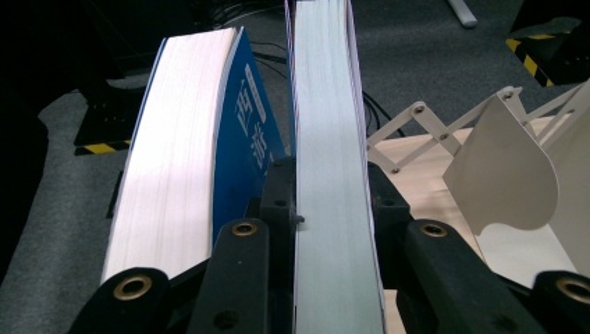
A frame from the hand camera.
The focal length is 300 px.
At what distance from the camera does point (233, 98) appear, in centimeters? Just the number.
15.3

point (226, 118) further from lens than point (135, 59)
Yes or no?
No

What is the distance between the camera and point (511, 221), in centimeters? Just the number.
25.7

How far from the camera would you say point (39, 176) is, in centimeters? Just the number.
119.6

